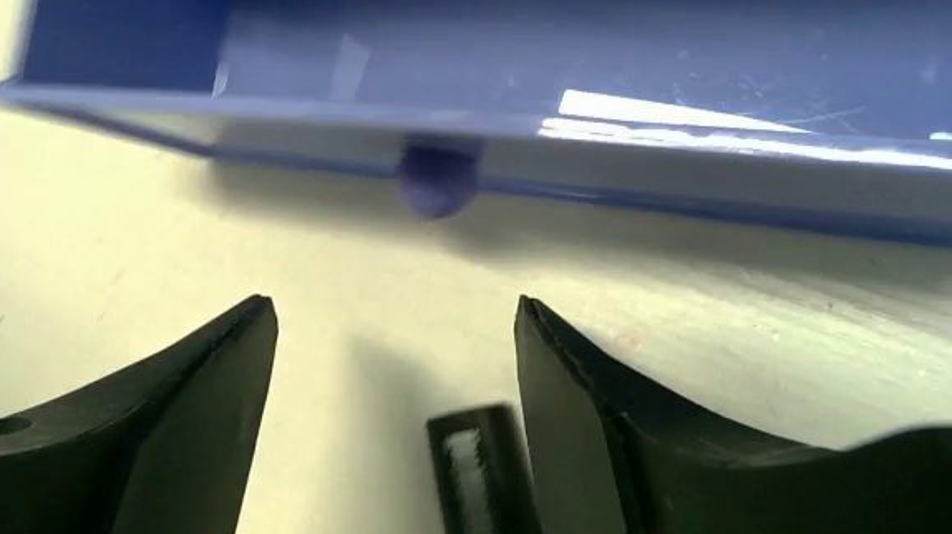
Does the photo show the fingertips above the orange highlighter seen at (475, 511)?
yes
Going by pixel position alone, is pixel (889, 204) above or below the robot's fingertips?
above
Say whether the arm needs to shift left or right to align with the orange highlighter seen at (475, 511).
right
